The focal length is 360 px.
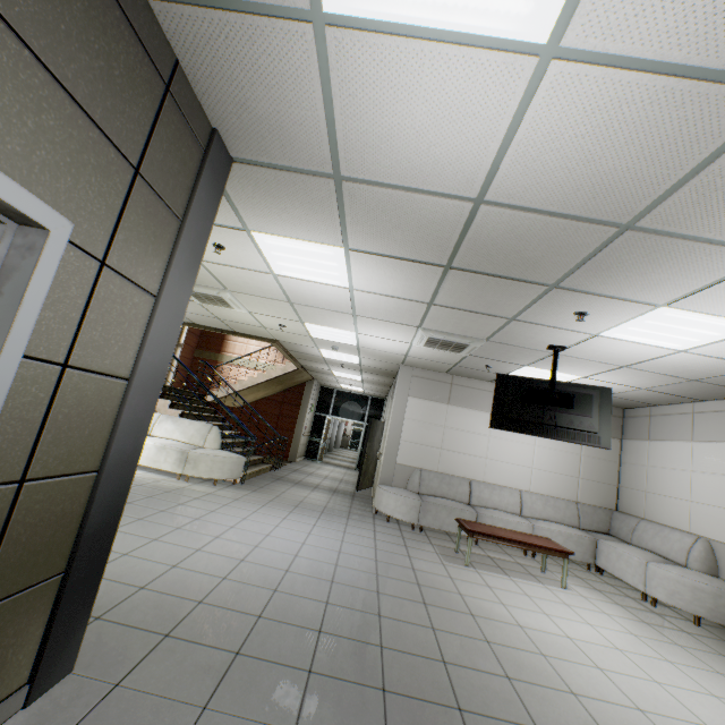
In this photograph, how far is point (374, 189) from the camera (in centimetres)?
261

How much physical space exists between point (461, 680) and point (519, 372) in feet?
17.0

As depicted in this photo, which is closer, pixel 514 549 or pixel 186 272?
pixel 186 272

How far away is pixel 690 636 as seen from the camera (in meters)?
4.49

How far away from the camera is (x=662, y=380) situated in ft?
18.1

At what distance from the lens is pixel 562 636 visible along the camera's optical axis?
3.74 metres

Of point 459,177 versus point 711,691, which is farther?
point 711,691

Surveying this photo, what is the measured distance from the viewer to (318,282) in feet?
15.0

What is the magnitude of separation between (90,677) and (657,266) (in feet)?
15.0

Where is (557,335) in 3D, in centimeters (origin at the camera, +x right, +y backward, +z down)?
(249, -462, -34)

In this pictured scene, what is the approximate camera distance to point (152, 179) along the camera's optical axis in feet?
6.25

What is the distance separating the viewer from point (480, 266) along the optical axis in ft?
11.0

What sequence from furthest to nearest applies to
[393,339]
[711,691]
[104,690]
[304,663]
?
[393,339]
[711,691]
[304,663]
[104,690]

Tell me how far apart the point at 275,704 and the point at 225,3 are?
3.58 m

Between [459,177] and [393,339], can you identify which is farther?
[393,339]

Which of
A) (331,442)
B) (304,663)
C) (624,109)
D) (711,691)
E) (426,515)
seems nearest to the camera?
(624,109)

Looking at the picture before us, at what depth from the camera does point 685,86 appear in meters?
1.54

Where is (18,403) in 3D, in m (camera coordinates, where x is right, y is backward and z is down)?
(-1.36, -1.43, 0.16)

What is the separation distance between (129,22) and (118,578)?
376 centimetres

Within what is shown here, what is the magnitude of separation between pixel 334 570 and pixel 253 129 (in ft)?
14.2

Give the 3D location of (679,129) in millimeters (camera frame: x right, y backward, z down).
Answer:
(1511, -1730, -1111)

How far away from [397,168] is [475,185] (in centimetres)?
52

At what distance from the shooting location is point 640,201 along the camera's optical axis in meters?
2.20
